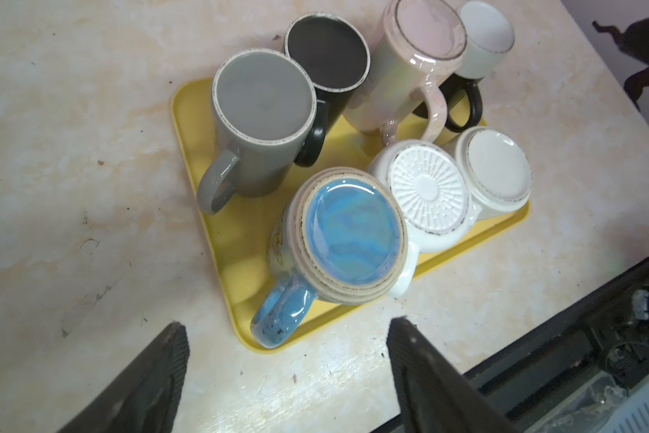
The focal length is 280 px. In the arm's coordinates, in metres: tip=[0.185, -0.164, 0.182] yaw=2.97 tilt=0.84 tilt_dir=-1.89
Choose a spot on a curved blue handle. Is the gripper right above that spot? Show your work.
Curved blue handle: at (280, 314)
Going straight down, the gripper lands at: (260, 319)
Gap right in the picture ≈ 0.011 m
Gap up in the picture ≈ 0.003 m
Picture right, in the arm's axes = (cos(yaw), sin(yaw)) = (cos(2.97), sin(2.97)) = (-0.985, 0.171)
Picture up, in the arm's axes = (-sin(yaw), cos(yaw)) = (-0.171, -0.985)
Move = gap right · picture right + gap up · picture up = 0.011 · (-0.985, 0.171) + 0.003 · (-0.171, -0.985) = (-0.011, -0.001) m
New position = tip + move = (0.185, -0.164) + (-0.011, -0.001) = (0.174, -0.165) m
Distance to move = √((-0.011)² + (-0.001)²) = 0.011 m
Lined up (within 0.02 m)? 0.011 < 0.02, so yes
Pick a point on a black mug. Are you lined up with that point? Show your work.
Black mug: at (326, 46)
Going straight down, the gripper lands at: (260, 319)
Gap right in the picture ≈ 0.052 m
Gap up in the picture ≈ 0.207 m
Picture right, in the arm's axes = (cos(yaw), sin(yaw)) = (cos(2.97), sin(2.97)) = (-0.985, 0.171)
Picture up, in the arm's axes = (-sin(yaw), cos(yaw)) = (-0.171, -0.985)
Move = gap right · picture right + gap up · picture up = 0.052 · (-0.985, 0.171) + 0.207 · (-0.171, -0.985) = (-0.087, -0.195) m
New position = tip + move = (0.185, -0.164) + (-0.087, -0.195) = (0.098, -0.359) m
Distance to move = √((-0.087)² + (-0.195)²) = 0.214 m
Lined up (within 0.02 m)? 0.214 ≥ 0.02, so no
